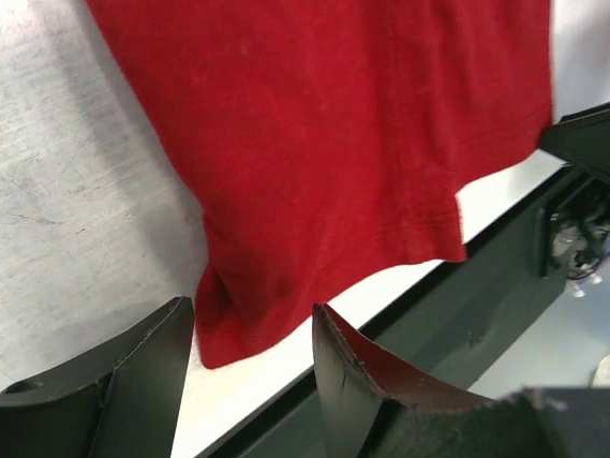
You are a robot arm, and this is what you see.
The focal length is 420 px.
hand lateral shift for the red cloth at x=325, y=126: Right by 1.0 inches
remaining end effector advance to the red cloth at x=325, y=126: 2.4 inches
